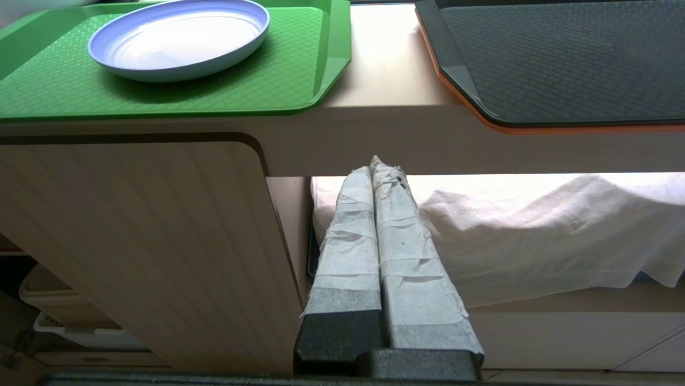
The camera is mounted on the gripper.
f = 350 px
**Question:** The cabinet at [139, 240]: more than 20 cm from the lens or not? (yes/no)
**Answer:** Yes

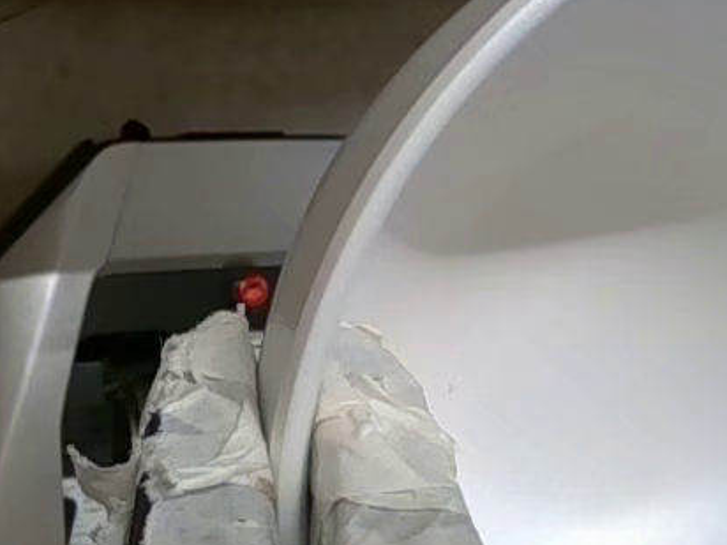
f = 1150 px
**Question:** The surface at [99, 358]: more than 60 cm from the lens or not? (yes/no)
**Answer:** Yes

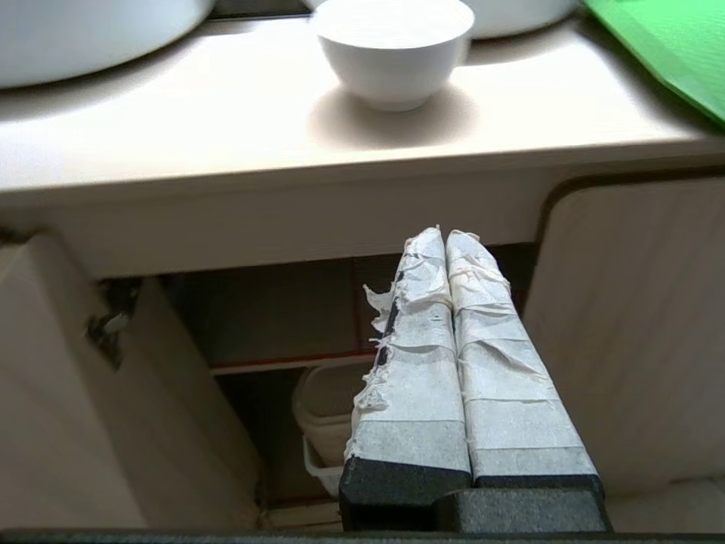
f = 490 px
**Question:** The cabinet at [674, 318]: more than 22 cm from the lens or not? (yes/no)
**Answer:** Yes

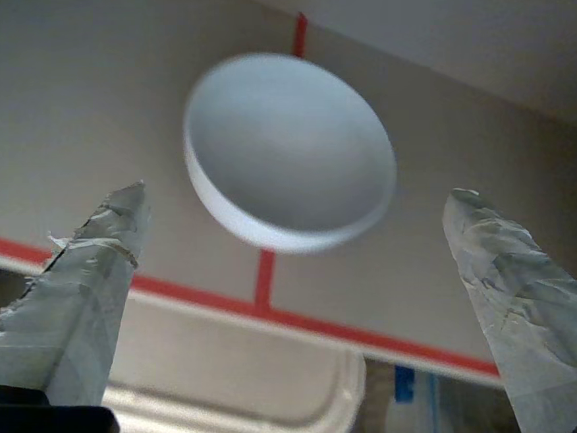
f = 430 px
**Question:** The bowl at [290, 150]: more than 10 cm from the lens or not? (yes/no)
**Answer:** Yes

